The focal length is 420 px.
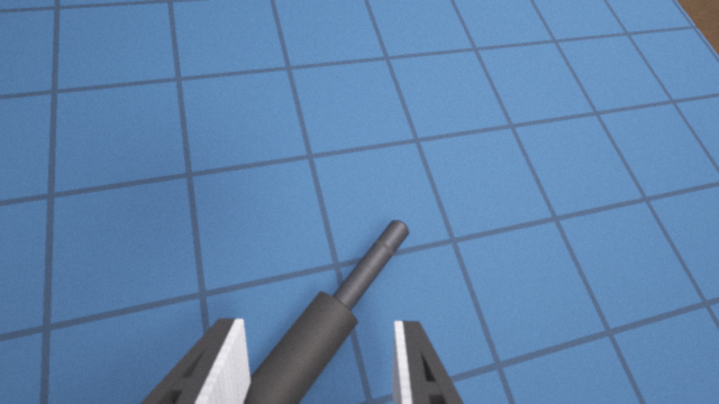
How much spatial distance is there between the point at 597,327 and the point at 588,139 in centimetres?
6.8

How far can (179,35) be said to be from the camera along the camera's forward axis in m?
0.147

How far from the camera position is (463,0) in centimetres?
17.5

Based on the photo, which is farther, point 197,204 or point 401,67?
point 401,67

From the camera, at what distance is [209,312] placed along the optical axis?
0.110 metres

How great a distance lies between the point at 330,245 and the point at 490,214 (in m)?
0.053

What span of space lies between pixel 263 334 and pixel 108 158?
7.0cm

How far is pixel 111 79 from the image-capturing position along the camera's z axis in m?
0.136

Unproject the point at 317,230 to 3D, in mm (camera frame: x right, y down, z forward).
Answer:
(-13, 9, 123)

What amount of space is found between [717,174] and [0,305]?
0.231 m

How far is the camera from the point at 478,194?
13.6 cm

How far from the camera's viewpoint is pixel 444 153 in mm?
141

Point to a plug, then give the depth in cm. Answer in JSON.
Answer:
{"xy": [320, 329], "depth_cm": 9.9}

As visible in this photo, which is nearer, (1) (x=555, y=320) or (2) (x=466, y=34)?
(1) (x=555, y=320)

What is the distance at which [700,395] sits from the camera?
118mm

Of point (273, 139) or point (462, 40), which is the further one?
point (462, 40)

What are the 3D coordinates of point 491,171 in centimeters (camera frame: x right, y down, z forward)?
(4.5, -1.0, 14.1)

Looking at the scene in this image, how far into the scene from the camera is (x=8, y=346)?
10.0 centimetres
